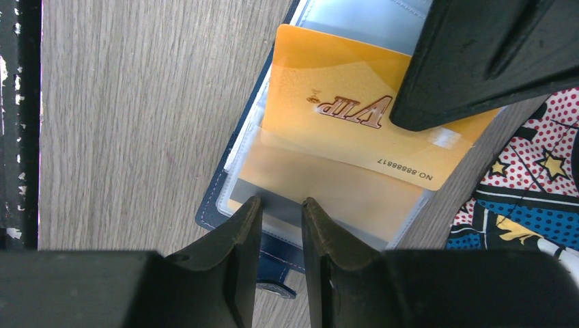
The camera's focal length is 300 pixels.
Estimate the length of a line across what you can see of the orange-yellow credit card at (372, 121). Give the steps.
Actual span ≈ 5.2 cm
Edge pixels: (359, 166), (393, 51)
Span in the image = √((393 - 359)² + (166 - 51)²) = 120 px
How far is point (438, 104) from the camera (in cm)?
10.3
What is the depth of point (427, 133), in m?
0.122
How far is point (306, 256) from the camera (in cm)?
11.9
